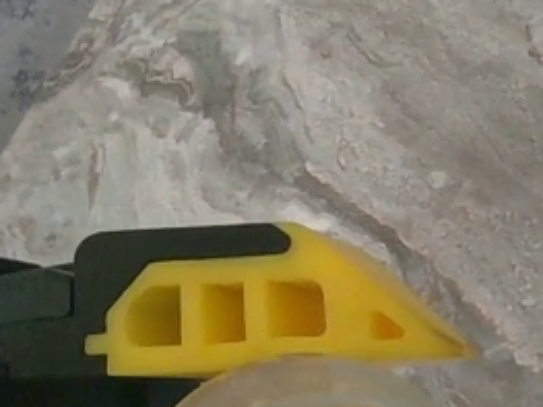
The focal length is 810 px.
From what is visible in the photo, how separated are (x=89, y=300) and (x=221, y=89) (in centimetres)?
40.0

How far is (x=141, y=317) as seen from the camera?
0.145 metres

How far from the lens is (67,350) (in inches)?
5.73

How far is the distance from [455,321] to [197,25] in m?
0.294

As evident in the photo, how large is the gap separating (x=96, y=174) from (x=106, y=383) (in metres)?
0.424

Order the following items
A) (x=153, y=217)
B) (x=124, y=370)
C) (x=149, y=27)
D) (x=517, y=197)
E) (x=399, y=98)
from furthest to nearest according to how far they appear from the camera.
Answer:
(x=149, y=27) → (x=153, y=217) → (x=399, y=98) → (x=517, y=197) → (x=124, y=370)

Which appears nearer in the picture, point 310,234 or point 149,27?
point 310,234

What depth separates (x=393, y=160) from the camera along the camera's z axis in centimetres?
44.0

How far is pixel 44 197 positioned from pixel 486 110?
1.102ft

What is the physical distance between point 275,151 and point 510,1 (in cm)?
16.2

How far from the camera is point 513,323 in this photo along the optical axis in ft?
1.216

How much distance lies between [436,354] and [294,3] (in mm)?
419

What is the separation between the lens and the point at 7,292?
154mm

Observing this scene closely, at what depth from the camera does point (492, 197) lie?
1.308 ft

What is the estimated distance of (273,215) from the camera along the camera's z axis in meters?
0.473

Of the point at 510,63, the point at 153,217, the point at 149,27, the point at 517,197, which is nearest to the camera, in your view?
the point at 517,197

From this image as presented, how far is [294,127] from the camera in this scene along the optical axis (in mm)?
488

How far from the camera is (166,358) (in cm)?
14.1

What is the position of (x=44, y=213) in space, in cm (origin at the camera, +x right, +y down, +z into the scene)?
(-16.3, 0.7, 59.3)

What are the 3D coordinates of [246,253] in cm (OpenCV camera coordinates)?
(-0.4, 0.9, 14.4)

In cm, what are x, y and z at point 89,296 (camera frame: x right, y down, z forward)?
(-3.2, 1.6, 14.6)

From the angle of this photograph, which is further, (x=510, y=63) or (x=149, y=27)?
(x=149, y=27)

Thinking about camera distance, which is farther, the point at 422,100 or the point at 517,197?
the point at 422,100
